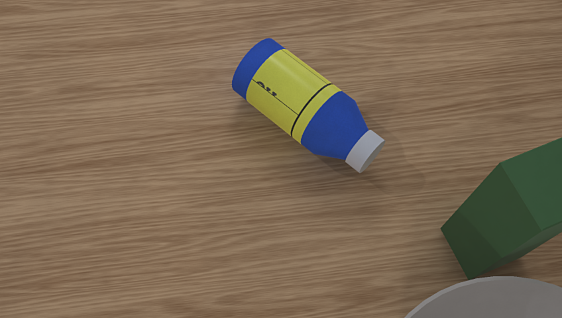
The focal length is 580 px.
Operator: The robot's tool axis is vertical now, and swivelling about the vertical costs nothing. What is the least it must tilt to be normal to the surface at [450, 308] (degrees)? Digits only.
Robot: 66
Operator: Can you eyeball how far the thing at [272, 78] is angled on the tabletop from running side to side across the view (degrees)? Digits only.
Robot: 41
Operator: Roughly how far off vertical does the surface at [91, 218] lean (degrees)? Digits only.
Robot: 90
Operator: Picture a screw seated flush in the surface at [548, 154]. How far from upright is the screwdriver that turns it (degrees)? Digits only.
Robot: 0
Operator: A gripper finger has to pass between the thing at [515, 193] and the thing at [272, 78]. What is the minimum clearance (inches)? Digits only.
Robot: 2.7
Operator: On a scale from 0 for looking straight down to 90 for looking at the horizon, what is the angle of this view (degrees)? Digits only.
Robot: 23
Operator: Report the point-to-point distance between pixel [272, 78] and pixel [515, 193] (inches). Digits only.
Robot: 7.4
